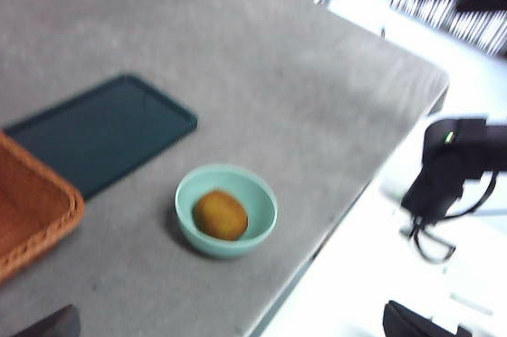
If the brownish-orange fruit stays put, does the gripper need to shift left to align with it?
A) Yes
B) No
A
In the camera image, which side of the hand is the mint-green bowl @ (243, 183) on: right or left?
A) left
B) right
B
